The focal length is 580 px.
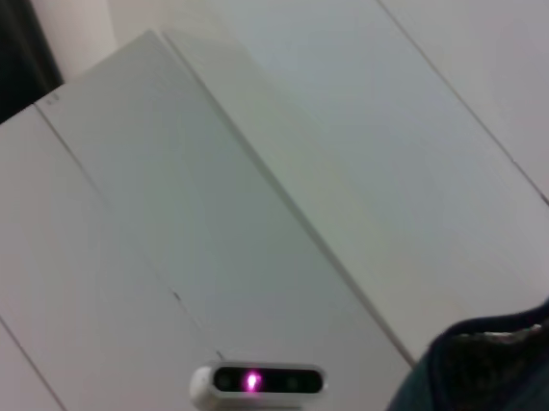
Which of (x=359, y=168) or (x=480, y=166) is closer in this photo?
(x=480, y=166)

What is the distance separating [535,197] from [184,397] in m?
1.029

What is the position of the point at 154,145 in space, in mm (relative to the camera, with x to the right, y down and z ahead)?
(-314, -157, 1530)

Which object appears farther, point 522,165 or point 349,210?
point 349,210

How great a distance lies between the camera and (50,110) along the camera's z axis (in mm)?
1531

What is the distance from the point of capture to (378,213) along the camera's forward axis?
1.074m

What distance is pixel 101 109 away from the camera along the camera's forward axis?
5.048ft

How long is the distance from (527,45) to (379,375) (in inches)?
41.91

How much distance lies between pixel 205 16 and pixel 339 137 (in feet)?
1.517

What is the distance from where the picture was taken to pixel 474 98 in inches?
27.16

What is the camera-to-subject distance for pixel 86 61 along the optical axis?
261.0 centimetres

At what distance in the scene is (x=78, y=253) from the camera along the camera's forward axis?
4.848ft

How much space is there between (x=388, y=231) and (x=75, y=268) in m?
0.815

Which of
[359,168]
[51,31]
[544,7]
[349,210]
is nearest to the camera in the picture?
[544,7]

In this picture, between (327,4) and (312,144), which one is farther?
(312,144)

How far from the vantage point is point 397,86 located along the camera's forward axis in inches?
31.15

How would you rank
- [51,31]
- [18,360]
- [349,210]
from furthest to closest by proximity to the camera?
[51,31], [18,360], [349,210]

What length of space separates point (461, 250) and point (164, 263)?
816 millimetres

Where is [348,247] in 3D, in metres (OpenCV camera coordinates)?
(0.172, 0.099, 1.361)

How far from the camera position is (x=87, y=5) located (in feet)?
6.635

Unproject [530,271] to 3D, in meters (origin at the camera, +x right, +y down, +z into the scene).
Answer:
(0.349, 0.091, 0.802)

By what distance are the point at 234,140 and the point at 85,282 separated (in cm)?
52.5

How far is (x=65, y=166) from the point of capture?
4.955 ft
